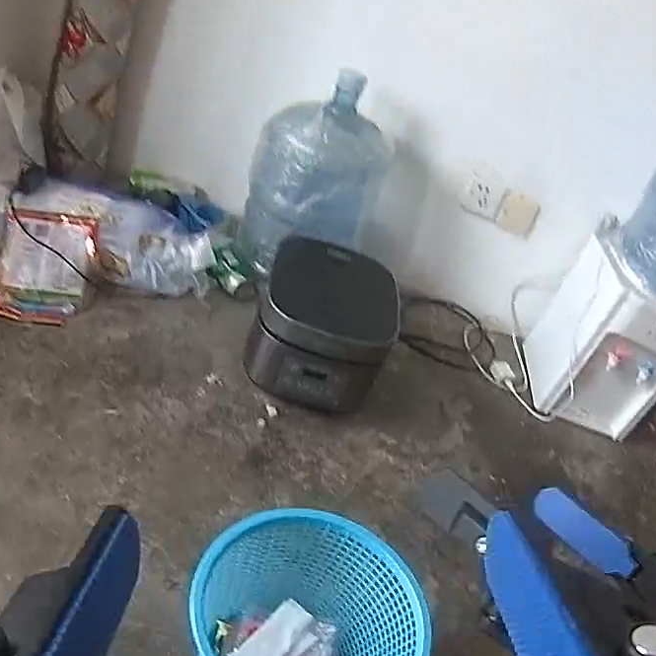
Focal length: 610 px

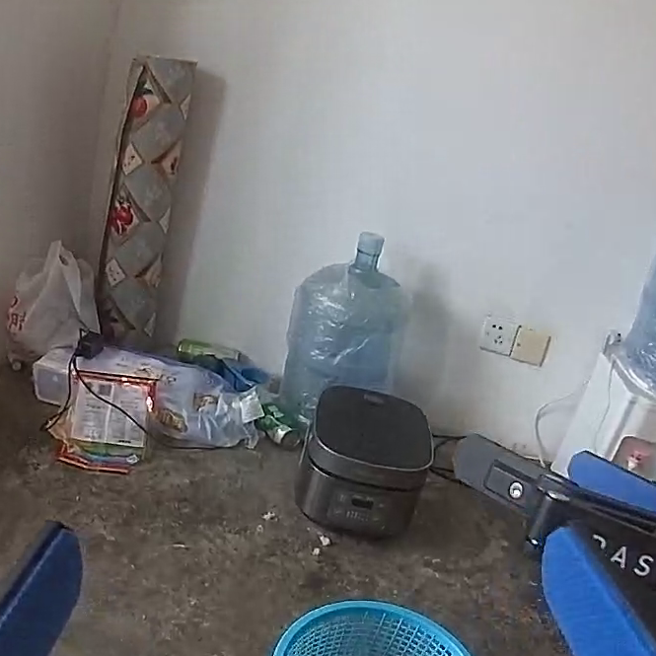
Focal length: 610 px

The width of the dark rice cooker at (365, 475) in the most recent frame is 23 cm.
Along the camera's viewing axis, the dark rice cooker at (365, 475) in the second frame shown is 104 cm out.
